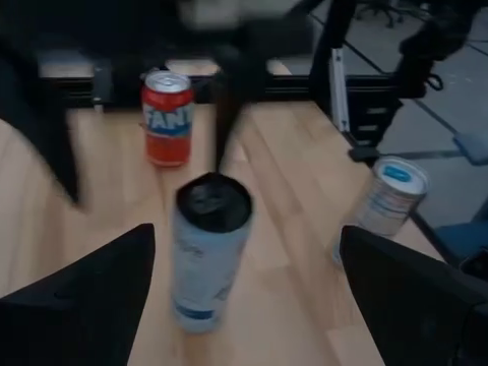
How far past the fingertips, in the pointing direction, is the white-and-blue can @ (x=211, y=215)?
9.5 cm
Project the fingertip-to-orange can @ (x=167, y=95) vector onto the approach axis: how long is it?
30.8 cm
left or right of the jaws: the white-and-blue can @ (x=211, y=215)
left
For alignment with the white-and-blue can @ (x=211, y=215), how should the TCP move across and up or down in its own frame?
left by 2.0 cm, down by 3.4 cm
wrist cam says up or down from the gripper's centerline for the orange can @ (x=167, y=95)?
up
